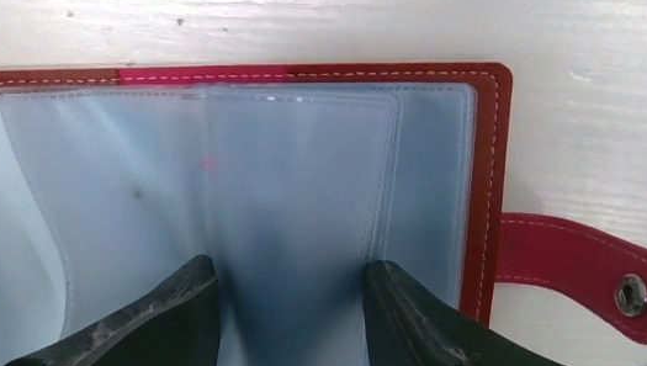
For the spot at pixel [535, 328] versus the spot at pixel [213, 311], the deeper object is the spot at pixel [535, 328].
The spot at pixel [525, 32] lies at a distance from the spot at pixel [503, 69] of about 1 cm.
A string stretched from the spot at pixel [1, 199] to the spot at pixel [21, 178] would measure 1 cm.
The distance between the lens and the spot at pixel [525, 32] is 14 cm.
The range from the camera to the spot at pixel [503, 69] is 15 cm.
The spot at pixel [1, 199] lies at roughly 14 cm from the camera.
